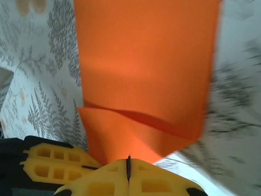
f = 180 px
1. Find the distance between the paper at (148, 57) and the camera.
0.10 m
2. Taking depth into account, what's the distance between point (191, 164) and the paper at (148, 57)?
0.06 m
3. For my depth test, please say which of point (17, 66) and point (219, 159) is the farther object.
point (17, 66)
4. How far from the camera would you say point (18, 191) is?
0.10 m
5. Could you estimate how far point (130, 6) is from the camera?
0.10 m
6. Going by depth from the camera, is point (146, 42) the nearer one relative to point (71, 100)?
yes
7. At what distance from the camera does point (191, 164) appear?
0.10 m
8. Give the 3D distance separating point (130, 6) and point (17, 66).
0.21 m
